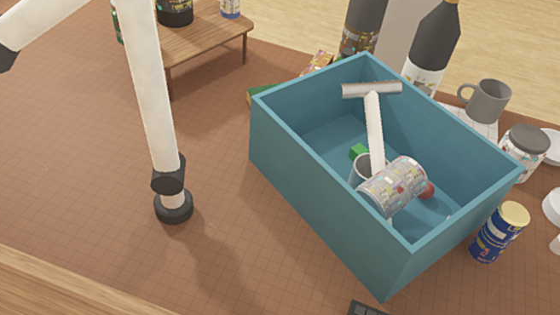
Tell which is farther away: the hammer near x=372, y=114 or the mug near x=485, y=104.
Probably the mug.
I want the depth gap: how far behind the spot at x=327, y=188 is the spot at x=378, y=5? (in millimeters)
Roughly 257 mm farther from the camera.
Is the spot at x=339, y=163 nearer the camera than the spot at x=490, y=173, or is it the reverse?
The spot at x=490, y=173 is the nearer one.
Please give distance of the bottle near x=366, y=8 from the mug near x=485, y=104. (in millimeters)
My estimate is 365 mm.
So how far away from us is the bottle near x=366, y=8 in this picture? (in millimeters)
The bottle near x=366, y=8 sits about 989 mm away.
